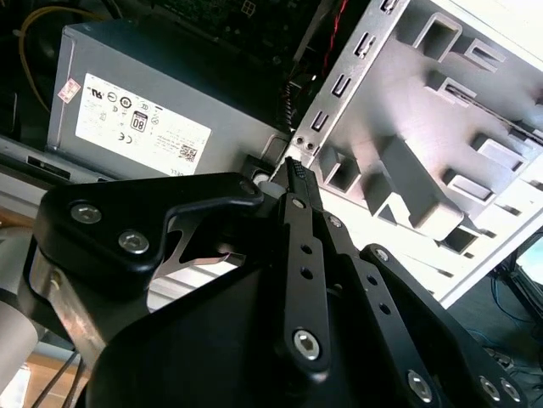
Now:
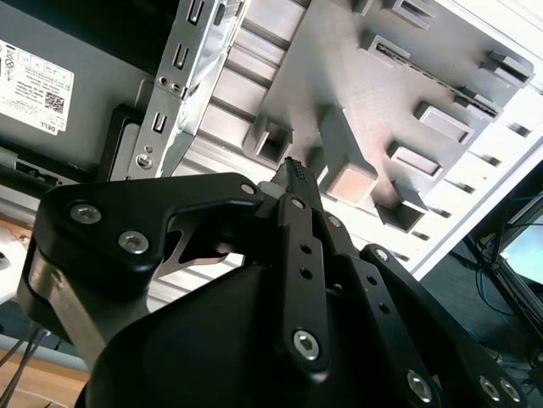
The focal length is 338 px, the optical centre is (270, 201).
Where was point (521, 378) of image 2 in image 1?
[532, 383]
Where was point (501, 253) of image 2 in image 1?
[517, 261]
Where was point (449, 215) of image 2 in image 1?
[494, 235]
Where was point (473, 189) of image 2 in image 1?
[519, 212]
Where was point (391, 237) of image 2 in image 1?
[440, 256]
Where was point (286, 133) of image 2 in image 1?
[351, 161]
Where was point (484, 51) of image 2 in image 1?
[540, 88]
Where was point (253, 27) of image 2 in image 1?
hidden
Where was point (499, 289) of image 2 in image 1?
[518, 297]
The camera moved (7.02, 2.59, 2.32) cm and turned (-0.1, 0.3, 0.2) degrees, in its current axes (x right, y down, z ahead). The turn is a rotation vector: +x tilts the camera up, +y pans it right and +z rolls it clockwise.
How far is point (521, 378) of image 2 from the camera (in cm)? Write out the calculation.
In image 1: (532, 383)
Lens distortion: small
With the camera's turn undone = (532, 383) rotated by (0.1, -0.3, -0.2) degrees = (530, 381)
Parallax in x = 530 - 521 = 9 px, too small to triangulate
Estimated depth ≈ 196.7 cm
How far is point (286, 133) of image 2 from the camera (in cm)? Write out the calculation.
In image 1: (351, 161)
Lens distortion: small
With the camera's turn undone = (351, 161) rotated by (0.1, -0.3, -0.2) degrees = (349, 160)
Parallax in x = 349 - 286 = 63 px
Pixels from centre = 349 - 270 = 79 px
Depth = (focal length · move right - pixels from centre · move ahead) / parallax = (338 · 7.02 - 79 · 2.32) / 63 = (2372.76 - 183.28) / 63 = 2189.48 / 63 = 34.8 cm
